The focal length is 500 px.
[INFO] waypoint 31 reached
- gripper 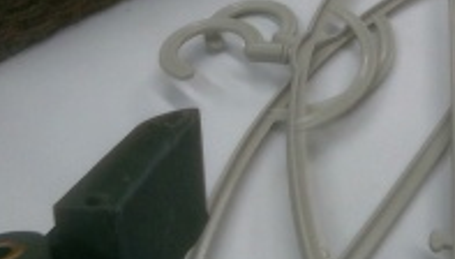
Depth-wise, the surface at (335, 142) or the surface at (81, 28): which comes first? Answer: surface at (335, 142)
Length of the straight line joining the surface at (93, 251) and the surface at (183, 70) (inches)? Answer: 9.8
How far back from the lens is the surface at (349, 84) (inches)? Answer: 11.9
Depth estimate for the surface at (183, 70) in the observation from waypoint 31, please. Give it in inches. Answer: 12.4
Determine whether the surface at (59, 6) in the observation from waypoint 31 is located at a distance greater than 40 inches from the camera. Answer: No
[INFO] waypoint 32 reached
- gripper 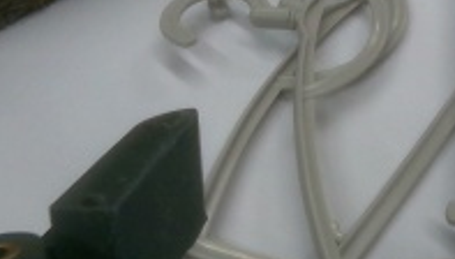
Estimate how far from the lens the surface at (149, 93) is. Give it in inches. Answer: 11.9
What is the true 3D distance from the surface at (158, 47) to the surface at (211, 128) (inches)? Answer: 3.2
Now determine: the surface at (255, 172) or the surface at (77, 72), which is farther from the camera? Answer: surface at (77, 72)
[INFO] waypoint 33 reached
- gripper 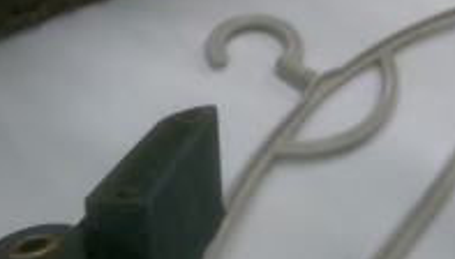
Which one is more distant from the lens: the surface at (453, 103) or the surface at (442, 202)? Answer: surface at (453, 103)
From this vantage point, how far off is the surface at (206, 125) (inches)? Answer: 3.9
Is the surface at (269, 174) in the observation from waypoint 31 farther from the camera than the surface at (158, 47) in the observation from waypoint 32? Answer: No
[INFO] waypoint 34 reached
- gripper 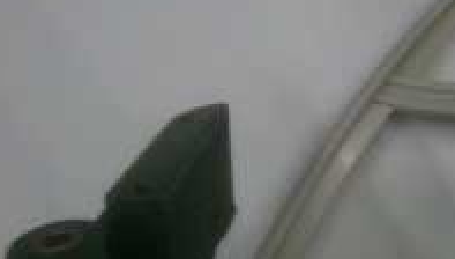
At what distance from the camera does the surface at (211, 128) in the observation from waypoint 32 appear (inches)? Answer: 10.8
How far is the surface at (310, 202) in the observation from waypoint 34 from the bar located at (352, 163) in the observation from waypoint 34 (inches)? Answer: 0.6
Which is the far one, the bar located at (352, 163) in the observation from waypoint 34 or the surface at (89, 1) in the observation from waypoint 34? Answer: surface at (89, 1) in the observation from waypoint 34
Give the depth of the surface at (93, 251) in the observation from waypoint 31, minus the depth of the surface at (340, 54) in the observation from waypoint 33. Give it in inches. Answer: -10.7
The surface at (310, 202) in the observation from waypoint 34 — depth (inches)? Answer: 4.9
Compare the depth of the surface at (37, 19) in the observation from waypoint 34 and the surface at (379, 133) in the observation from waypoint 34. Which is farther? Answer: surface at (37, 19) in the observation from waypoint 34
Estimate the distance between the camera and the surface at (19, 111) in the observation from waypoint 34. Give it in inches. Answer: 5.9
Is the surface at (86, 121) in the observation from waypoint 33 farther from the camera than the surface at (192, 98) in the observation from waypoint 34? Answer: Yes
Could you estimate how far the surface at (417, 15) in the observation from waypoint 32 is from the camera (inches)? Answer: 11.7
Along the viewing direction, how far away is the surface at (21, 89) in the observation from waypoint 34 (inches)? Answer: 6.0
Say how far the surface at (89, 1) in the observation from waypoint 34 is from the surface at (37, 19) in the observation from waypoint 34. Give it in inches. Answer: 0.6
